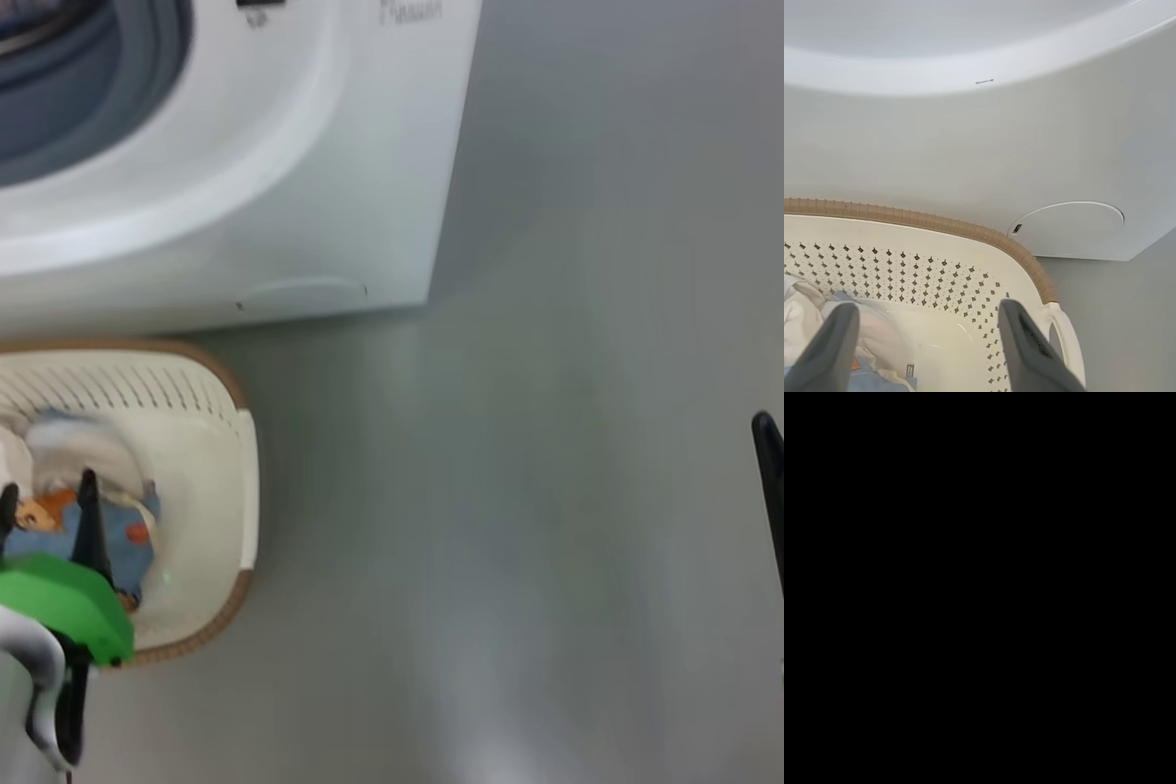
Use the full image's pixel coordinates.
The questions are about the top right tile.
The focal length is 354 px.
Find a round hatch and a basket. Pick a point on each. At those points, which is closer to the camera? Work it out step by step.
Round hatch: pixel (1069, 225), depth ~ 33.0 cm
Basket: pixel (839, 208), depth ~ 26.4 cm
Depths: 26.4 < 33.0
Closer: basket
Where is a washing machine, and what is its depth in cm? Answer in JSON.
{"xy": [910, 143], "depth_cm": 23.0}
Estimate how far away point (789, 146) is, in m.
0.233
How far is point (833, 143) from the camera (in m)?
0.230
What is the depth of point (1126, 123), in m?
0.211
